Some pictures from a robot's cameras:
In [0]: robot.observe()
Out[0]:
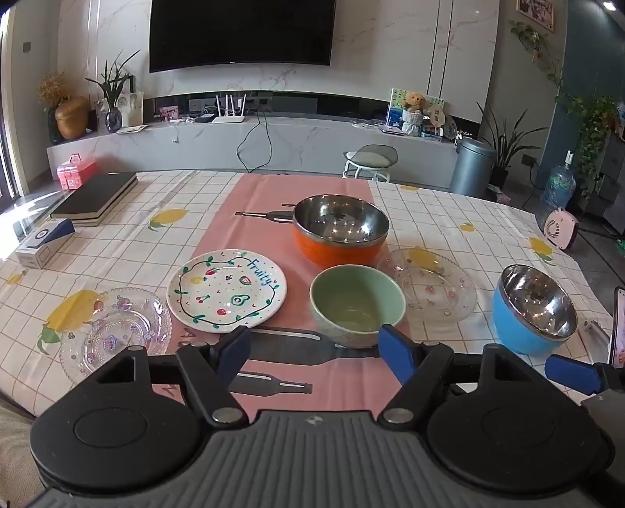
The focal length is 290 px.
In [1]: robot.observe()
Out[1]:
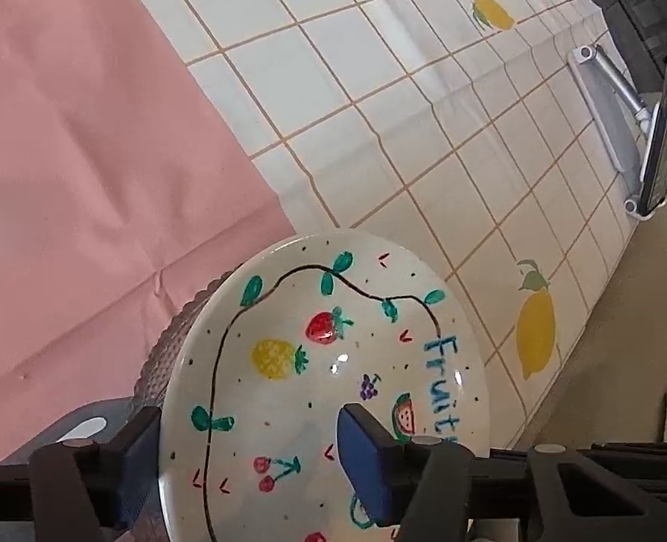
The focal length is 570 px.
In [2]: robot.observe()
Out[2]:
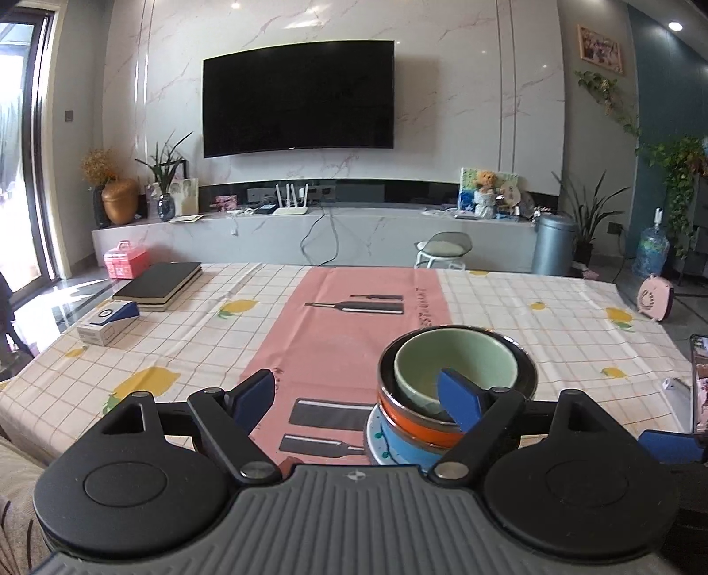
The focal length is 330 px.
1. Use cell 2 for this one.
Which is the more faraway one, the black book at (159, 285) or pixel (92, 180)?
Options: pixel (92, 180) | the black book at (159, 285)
pixel (92, 180)
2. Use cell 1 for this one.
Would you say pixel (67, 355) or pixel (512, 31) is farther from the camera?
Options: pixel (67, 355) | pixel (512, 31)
pixel (512, 31)
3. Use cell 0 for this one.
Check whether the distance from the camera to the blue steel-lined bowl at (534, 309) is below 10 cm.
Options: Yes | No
No
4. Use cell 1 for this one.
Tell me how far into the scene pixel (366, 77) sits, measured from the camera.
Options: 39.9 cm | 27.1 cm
27.1 cm
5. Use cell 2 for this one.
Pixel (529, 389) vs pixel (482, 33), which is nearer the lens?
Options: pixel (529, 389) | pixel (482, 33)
pixel (529, 389)
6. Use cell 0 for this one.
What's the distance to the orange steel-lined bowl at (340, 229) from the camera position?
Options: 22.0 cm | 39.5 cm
39.5 cm
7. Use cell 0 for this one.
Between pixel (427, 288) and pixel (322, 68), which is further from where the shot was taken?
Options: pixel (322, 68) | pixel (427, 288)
pixel (322, 68)
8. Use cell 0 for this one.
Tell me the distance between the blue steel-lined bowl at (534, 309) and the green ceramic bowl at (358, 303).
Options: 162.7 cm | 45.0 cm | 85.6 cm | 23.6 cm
23.6 cm
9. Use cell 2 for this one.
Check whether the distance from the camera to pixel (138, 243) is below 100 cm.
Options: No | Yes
No
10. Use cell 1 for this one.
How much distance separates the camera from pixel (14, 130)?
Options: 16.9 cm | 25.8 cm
16.9 cm
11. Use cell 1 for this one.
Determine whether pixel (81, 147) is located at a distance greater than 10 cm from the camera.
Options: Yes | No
Yes
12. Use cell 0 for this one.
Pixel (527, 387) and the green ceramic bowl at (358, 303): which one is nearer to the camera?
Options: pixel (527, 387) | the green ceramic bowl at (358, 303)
pixel (527, 387)
